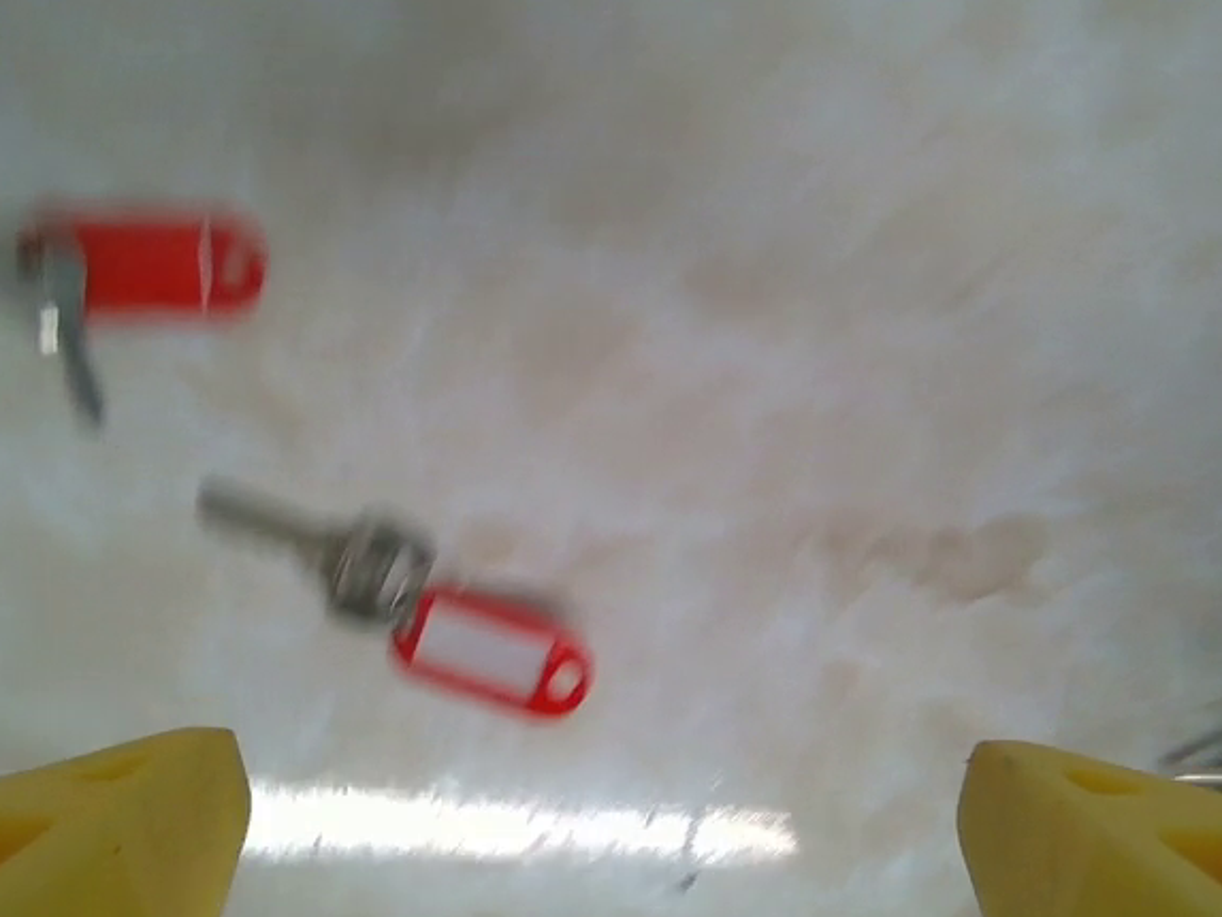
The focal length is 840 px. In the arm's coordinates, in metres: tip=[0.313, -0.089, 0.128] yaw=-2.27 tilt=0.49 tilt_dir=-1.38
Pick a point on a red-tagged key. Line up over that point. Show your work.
Red-tagged key: pixel (491, 649)
Where the gripper would land: (453, 576)
Offset right in the picture: about 0.008 m
Offset up in the picture: about -0.017 m
Picture right, in the arm's axes = (cos(yaw), sin(yaw)) = (cos(-2.27), sin(-2.27)) = (-0.644, -0.765)
Picture up, in the arm's axes = (-sin(yaw), cos(yaw)) = (0.765, -0.644)
Move = offset right * picture right + offset up * picture up = 0.008 * (-0.644, -0.765) + (-0.017) * (0.765, -0.644) = (-0.018, 0.005) m
Goal = tip + move = (0.313, -0.089) + (-0.018, 0.005) = (0.295, -0.084) m
Length of the move = sqrt((-0.018)^2 + 0.005^2) = 0.019 m
Lined up before the move (within 0.02 m)? 0.019 < 0.02, so yes
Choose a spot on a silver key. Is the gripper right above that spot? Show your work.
Silver key: pixel (372, 564)
Where the gripper would land: (453, 576)
Offset right in the picture: about -0.019 m
Offset up in the picture: about 0.004 m
Picture right, in the arm's axes = (cos(yaw), sin(yaw)) = (cos(-2.27), sin(-2.27)) = (-0.644, -0.765)
Picture up, in the arm's axes = (-sin(yaw), cos(yaw)) = (0.765, -0.644)
Move = offset right * picture right + offset up * picture up = -0.019 * (-0.644, -0.765) + 0.004 * (0.765, -0.644) = (0.015, 0.012) m
Goal = tip + move = (0.313, -0.089) + (0.015, 0.012) = (0.328, -0.077) m
Length of the move = sqrt(0.015^2 + 0.012^2) = 0.019 m
Lined up (within 0.02 m)? 0.019 < 0.02, so yes
